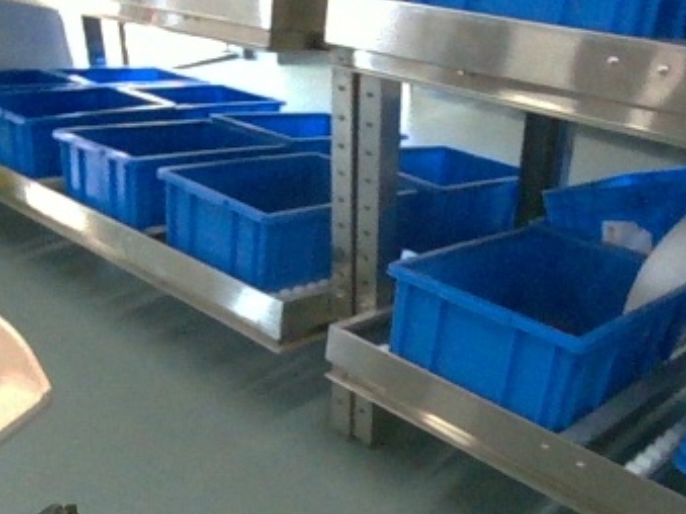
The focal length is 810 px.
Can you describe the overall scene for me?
Open blue plastic bins are lined up on silvery metal shelving. The shelving stands over a plain grey-green floor, and more shelf levels can be seen above. A pale, rounded object pokes into view at the left edge.
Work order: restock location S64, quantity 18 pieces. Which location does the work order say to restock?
The work order says to restock location S64.
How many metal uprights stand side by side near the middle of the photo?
Two
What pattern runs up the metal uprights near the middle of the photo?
Rows of small holes
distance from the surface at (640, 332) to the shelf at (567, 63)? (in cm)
50
